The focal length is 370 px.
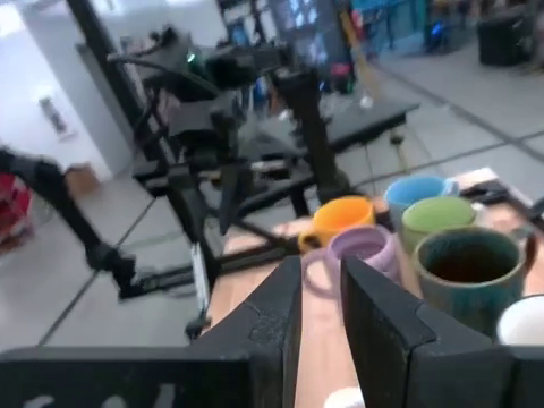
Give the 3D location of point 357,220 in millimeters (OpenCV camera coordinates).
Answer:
(129, 25, 545)

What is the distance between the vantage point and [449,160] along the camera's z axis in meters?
2.843

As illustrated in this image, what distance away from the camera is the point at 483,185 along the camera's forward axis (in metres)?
0.857

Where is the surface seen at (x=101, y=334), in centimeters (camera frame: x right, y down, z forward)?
(-107.9, 83.1, 235.5)

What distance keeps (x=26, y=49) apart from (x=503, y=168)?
16.815 feet

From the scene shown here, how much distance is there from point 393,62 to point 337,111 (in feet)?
16.368

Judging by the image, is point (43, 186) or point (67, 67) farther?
point (67, 67)

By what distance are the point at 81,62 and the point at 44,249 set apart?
2578mm

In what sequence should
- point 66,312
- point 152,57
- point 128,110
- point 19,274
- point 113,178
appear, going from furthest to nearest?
1. point 113,178
2. point 19,274
3. point 66,312
4. point 128,110
5. point 152,57

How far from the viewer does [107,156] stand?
5202 millimetres

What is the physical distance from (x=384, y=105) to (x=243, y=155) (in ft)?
3.236

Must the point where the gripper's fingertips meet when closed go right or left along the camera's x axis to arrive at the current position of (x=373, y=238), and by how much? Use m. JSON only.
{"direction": "right", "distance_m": 0.113}

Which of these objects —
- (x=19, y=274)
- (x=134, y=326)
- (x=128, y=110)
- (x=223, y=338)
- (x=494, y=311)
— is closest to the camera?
(x=223, y=338)

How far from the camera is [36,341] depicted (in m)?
2.528

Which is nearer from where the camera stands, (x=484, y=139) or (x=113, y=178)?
(x=484, y=139)

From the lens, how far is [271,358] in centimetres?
4.8

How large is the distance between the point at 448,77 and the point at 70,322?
16.332 ft

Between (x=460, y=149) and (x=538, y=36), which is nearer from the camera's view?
(x=460, y=149)

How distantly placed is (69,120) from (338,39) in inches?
183.49

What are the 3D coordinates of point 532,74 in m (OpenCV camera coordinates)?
(2.855, -1.424, 3.856)

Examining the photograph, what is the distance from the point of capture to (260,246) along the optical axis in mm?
971

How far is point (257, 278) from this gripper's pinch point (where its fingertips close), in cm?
79.6

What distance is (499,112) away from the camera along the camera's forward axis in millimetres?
3294

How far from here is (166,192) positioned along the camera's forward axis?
0.464 m

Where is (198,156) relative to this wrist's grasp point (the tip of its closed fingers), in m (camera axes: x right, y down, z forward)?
(-0.098, -0.073, 0.310)

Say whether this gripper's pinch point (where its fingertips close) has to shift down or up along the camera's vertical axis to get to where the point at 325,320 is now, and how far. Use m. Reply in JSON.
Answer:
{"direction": "down", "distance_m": 0.203}

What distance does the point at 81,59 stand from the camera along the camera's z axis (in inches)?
199.09
